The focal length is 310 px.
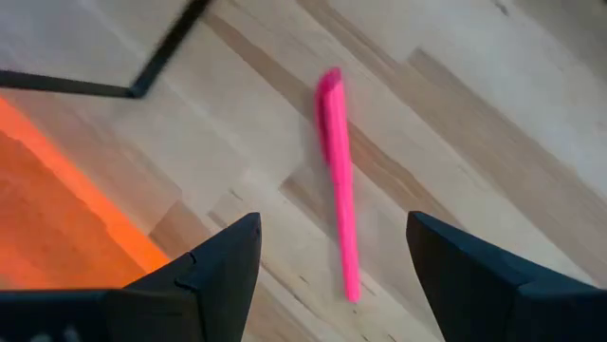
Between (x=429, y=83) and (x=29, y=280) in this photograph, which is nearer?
(x=429, y=83)

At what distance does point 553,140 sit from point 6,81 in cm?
25.9

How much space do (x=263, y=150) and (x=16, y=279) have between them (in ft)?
0.719

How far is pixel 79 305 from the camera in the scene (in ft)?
0.112

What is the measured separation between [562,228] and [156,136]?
0.814 feet

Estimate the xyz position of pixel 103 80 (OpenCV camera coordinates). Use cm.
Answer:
(-13.4, -6.0, 19.9)

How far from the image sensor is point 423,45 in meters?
0.165

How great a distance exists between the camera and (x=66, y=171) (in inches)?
8.28

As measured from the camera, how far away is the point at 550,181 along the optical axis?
167 millimetres

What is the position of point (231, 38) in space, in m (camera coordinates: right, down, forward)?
(-0.046, -0.079, 0.182)

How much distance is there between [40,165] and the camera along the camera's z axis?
21.2 centimetres

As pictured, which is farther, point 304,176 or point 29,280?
point 29,280

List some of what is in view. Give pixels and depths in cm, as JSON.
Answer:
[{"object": "slim pink pen", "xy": [339, 180], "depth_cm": 17.9}]

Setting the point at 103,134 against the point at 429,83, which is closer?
the point at 429,83

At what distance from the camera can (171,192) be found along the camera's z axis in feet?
0.669

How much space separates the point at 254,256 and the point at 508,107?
154mm

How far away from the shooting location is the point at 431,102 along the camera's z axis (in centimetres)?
17.0

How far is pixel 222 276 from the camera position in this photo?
6.8 centimetres
